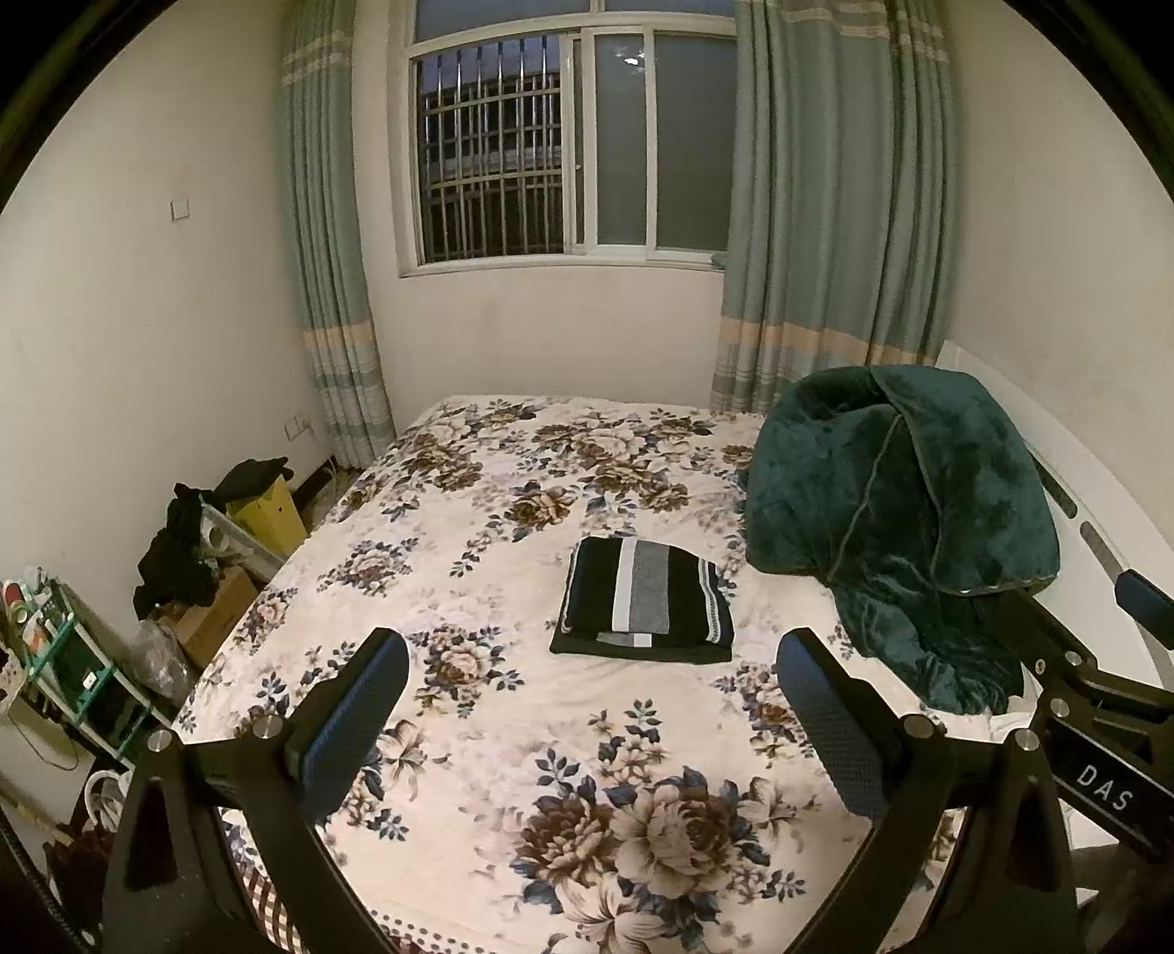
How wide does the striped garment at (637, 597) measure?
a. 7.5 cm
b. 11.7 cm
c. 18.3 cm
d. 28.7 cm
d.
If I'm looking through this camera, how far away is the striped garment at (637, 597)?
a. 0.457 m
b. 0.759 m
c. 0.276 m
b.
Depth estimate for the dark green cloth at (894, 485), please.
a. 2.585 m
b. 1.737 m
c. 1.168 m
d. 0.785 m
d.
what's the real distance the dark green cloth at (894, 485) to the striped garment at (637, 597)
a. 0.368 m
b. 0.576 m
b.
